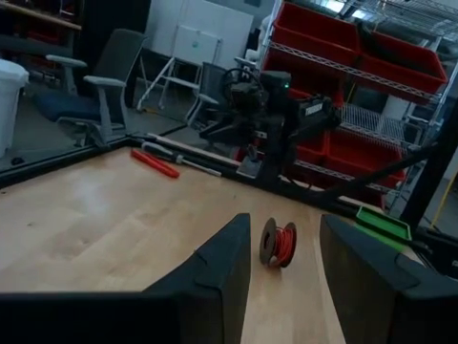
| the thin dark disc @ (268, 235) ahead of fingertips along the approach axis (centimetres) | 30.6 |
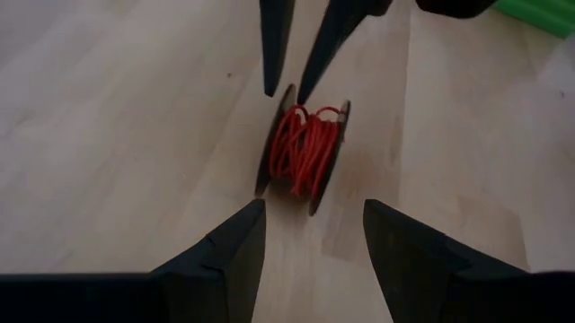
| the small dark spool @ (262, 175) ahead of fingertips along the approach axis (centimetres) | 7.7 |
